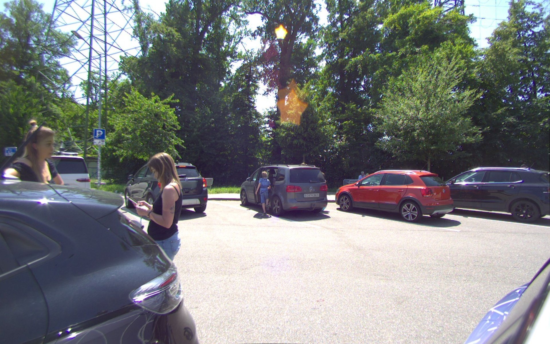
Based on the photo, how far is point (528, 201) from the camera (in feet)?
27.4

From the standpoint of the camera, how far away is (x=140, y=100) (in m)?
17.6

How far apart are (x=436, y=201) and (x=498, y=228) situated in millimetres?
1482

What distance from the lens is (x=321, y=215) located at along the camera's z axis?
9.09m

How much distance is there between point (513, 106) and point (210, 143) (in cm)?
2406

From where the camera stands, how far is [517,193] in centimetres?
853

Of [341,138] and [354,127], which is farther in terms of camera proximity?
[341,138]

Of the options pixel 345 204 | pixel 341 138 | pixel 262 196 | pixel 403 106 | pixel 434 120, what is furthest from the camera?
pixel 341 138

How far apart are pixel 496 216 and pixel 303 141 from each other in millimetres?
10420

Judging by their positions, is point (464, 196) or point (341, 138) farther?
point (341, 138)

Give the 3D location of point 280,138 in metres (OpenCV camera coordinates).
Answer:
(0.59, -1.92, 18.99)

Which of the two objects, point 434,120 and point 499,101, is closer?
point 434,120

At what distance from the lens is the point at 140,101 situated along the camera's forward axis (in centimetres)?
1775

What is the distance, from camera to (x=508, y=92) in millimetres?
20658

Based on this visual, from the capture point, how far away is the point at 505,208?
28.9 ft

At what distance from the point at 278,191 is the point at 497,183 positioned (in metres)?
6.93

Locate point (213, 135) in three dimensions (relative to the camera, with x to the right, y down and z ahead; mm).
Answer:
(-5544, -3060, 27331)

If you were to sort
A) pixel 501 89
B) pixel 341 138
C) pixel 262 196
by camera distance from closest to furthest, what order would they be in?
1. pixel 262 196
2. pixel 501 89
3. pixel 341 138

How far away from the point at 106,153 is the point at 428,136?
30.1 m

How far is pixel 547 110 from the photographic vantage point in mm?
20582

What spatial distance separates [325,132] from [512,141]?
12762 millimetres

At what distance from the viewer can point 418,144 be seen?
1732 centimetres

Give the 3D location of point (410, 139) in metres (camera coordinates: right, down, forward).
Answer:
(8.88, -1.79, 18.07)
